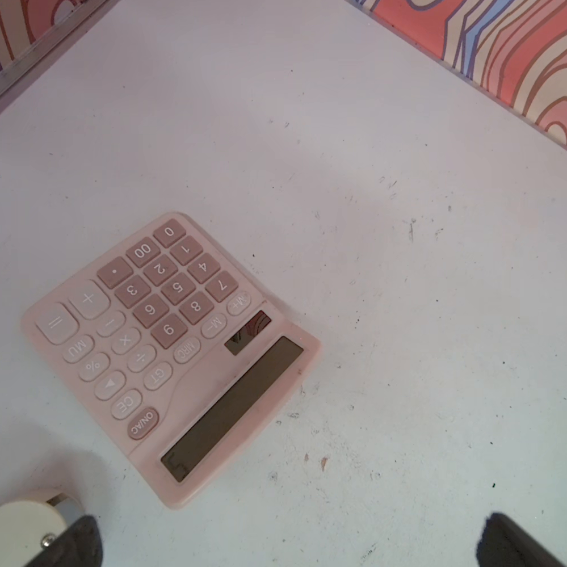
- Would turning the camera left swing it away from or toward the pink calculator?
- Toward.
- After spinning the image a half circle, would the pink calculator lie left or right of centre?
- Right.
